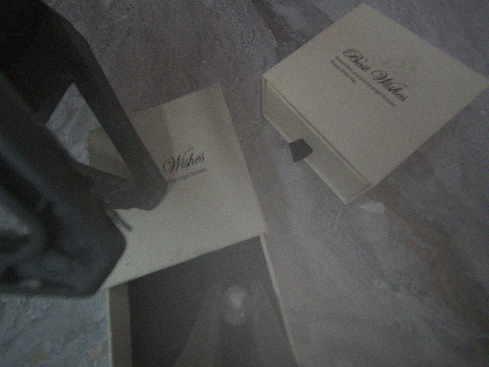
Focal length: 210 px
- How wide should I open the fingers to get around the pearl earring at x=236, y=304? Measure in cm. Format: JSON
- {"estimate_cm": 1.1}
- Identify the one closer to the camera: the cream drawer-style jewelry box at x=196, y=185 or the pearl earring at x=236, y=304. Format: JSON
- {"estimate": "pearl earring"}
